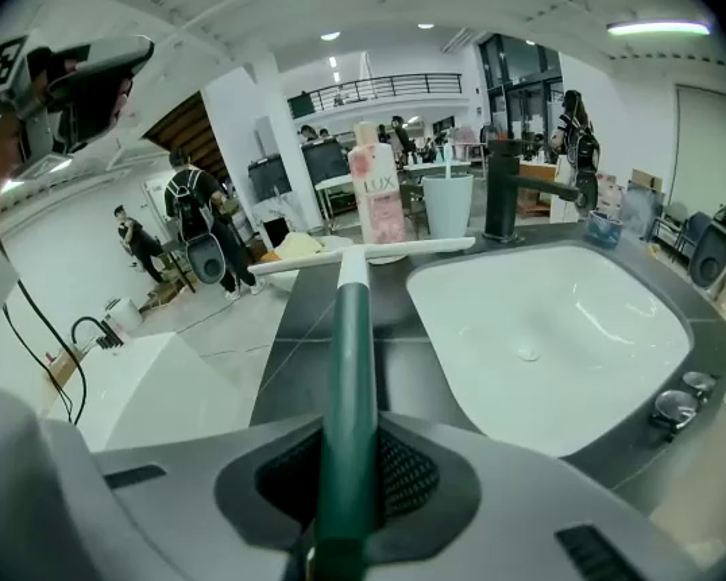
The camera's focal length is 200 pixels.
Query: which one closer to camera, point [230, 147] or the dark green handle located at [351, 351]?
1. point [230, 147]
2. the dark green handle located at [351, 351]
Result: 2
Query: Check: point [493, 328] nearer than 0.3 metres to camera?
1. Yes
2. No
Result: 1
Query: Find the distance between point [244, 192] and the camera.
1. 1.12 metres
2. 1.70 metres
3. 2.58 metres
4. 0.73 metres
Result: 3
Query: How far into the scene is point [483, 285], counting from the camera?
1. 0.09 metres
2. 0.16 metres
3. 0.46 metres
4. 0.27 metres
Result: 4
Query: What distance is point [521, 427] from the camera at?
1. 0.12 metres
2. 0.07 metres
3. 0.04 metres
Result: 1
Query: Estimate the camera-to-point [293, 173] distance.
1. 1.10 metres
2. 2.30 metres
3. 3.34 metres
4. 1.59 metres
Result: 2
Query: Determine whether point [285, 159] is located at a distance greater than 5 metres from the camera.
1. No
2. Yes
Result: 1
